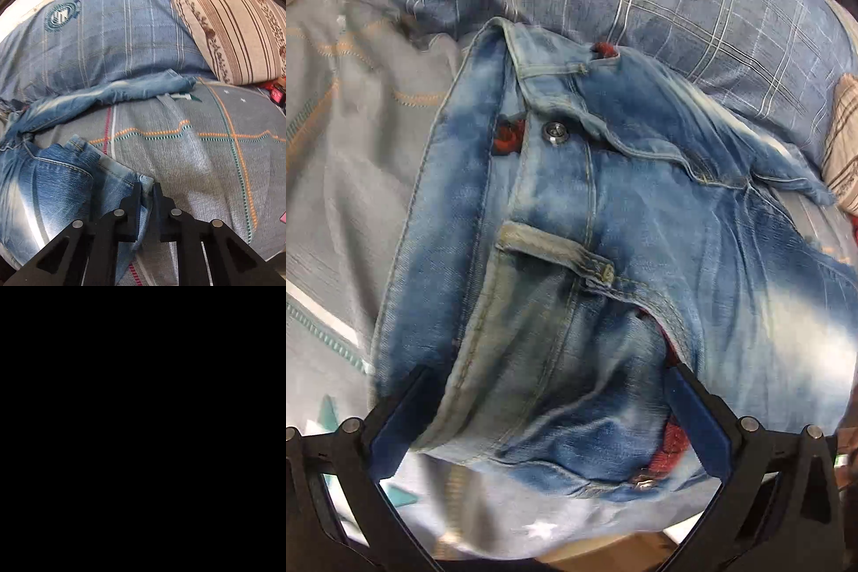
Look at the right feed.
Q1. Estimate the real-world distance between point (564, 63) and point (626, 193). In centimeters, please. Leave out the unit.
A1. 13.7

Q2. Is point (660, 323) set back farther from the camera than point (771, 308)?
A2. No

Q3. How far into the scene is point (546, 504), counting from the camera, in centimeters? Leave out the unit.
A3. 10.7

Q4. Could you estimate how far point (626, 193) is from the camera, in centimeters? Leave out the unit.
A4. 14.8

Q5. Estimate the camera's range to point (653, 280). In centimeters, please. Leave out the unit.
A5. 12.5

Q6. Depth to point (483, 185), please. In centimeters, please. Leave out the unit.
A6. 13.4

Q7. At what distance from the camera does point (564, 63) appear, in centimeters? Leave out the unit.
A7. 16.9

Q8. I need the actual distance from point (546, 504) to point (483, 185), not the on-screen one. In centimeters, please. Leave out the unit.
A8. 17.4

